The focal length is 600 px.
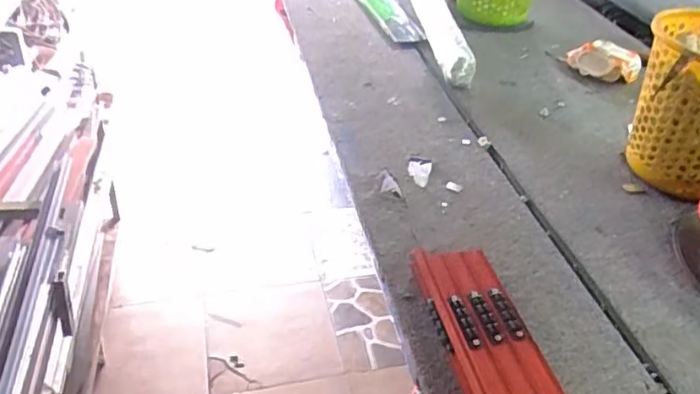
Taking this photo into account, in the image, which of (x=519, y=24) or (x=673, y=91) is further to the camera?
(x=519, y=24)

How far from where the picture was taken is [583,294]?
0.773 meters

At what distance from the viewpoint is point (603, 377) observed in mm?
670

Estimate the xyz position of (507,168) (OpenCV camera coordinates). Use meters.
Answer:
(0.263, -0.047, 0.990)

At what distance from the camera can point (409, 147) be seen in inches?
41.16

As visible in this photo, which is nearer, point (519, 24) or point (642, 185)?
point (642, 185)

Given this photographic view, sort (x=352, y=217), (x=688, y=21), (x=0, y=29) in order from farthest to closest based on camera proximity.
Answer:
(x=352, y=217)
(x=0, y=29)
(x=688, y=21)

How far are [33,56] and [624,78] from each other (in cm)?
145.8

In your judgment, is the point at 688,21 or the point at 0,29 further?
the point at 0,29

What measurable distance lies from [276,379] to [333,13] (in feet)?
3.757

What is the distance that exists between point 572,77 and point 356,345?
1.118m

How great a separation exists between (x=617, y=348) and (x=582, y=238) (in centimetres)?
20.1

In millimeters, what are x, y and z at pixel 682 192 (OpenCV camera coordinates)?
(537, -7, 940)

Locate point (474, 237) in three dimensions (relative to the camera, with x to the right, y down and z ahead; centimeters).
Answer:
(17.8, 5.7, 85.4)

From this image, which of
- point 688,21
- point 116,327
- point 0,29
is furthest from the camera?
point 116,327

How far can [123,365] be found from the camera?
173.9 centimetres

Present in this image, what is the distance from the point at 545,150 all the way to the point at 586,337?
403 mm

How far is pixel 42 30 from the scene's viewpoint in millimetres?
1638

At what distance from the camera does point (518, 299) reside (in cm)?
76.8

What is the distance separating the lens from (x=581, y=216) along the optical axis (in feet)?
2.955

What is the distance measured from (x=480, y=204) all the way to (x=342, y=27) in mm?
530

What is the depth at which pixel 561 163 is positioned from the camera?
3.296 ft

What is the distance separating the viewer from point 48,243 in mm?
1098
